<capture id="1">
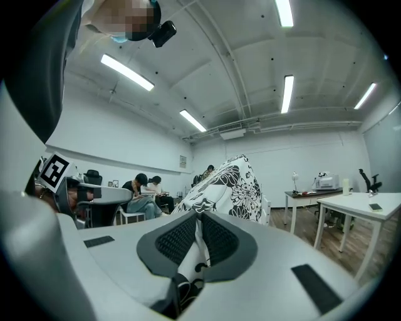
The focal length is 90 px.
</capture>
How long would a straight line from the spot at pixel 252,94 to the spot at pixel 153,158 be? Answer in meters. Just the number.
3.93

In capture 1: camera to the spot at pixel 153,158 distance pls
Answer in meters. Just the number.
3.06

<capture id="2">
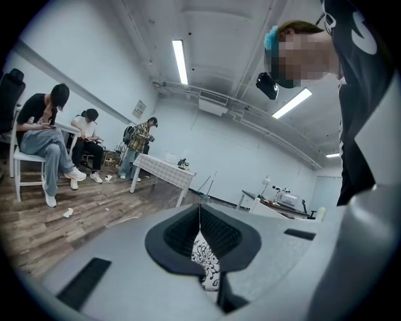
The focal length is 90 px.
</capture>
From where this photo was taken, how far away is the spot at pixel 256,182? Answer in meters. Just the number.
3.09

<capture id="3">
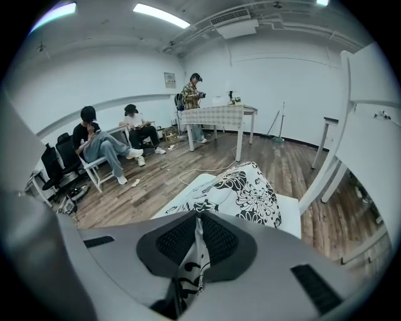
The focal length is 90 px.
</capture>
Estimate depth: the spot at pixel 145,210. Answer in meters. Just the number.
0.74

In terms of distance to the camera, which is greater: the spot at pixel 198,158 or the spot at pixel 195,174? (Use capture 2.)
spot at pixel 198,158

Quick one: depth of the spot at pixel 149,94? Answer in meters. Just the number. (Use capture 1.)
2.15

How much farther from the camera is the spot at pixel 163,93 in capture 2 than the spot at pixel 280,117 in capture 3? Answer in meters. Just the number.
1.45

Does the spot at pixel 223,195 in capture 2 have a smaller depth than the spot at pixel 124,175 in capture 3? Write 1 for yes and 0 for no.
0

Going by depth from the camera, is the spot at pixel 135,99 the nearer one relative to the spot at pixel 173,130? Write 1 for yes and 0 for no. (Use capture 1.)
1

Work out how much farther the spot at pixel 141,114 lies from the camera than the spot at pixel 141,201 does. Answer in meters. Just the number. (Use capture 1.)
1.23

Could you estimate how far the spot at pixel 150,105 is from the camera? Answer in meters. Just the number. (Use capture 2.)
3.15

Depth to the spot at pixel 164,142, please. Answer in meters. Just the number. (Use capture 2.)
3.33

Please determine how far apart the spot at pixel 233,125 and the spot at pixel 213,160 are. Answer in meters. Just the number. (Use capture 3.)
0.58

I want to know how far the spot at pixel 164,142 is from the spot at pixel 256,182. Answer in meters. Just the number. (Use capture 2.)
3.72

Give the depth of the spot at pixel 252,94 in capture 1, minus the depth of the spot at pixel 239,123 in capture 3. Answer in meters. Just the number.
1.34

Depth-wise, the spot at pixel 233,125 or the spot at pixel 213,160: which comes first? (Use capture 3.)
spot at pixel 233,125

